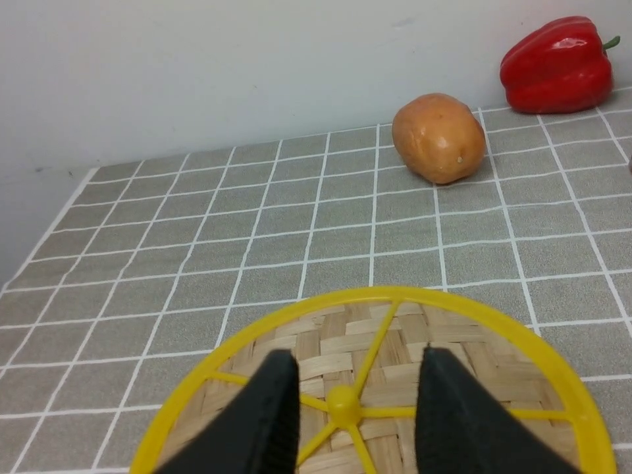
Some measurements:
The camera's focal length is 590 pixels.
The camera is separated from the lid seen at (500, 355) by 28.0 cm.
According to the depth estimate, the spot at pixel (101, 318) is 40.5 cm from the camera.
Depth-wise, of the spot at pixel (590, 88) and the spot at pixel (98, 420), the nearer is the spot at pixel (98, 420).
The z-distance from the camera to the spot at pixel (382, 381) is 28.6 cm.
